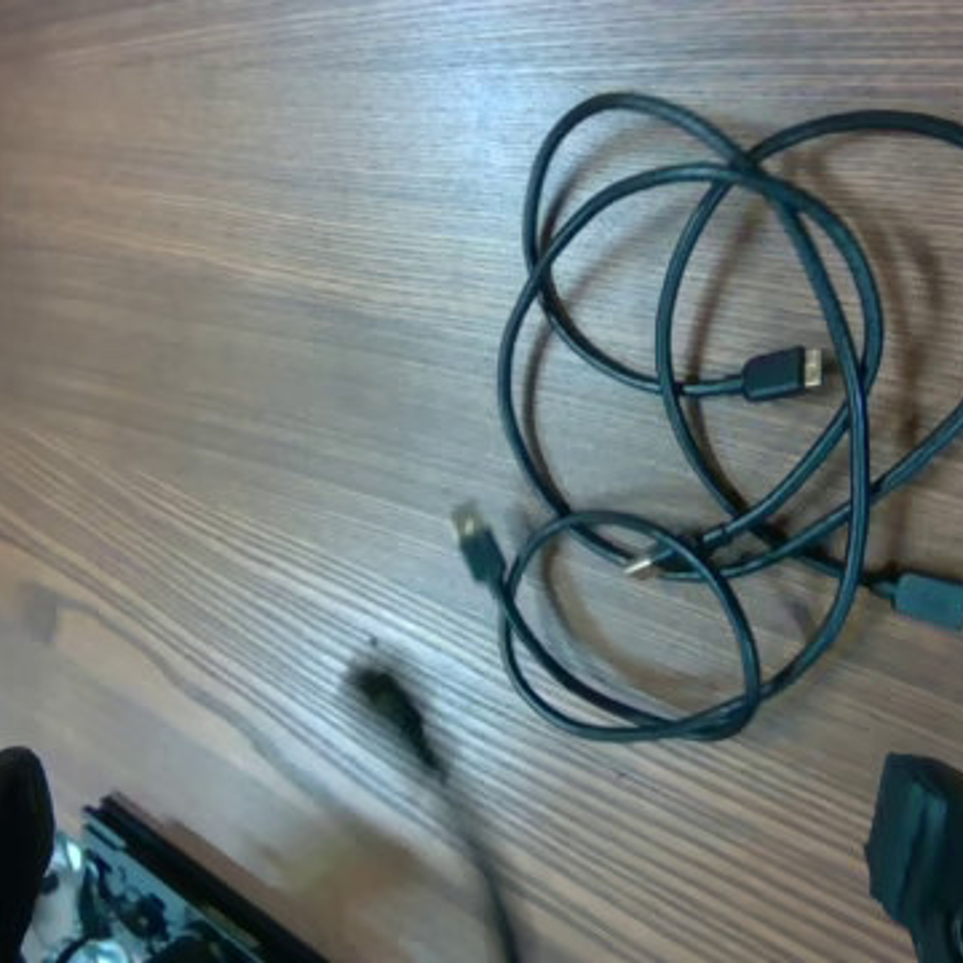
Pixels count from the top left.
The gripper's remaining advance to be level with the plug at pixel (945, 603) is 16 centimeters.
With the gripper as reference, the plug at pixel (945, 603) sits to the right.
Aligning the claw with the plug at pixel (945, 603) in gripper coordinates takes 14 centimeters to the right and 7 centimeters down.
